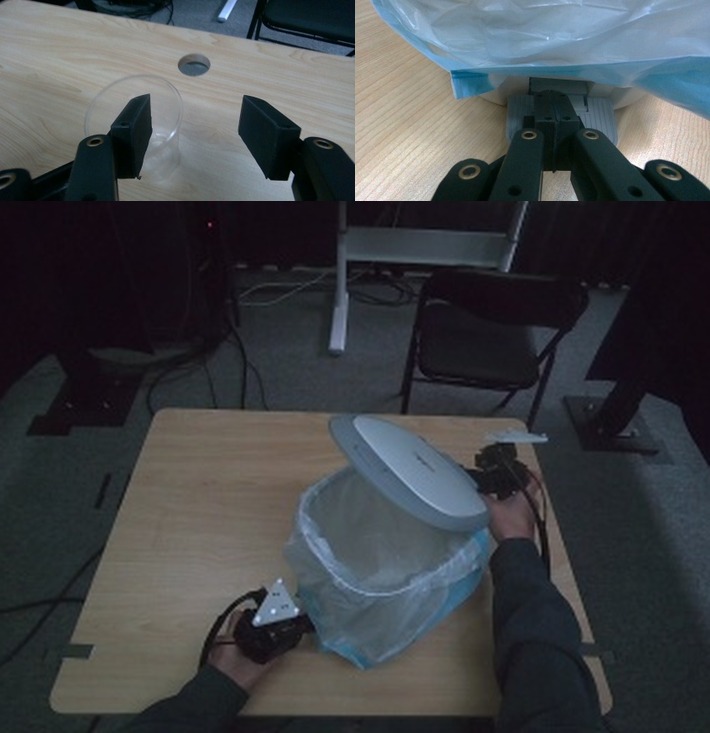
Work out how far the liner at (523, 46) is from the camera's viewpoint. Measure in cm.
The camera is separated from the liner at (523, 46) by 7.1 centimetres.
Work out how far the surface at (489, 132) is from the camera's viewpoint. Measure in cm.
The camera is separated from the surface at (489, 132) by 12.2 centimetres.
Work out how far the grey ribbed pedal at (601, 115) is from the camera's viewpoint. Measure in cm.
The camera is separated from the grey ribbed pedal at (601, 115) by 9.5 centimetres.
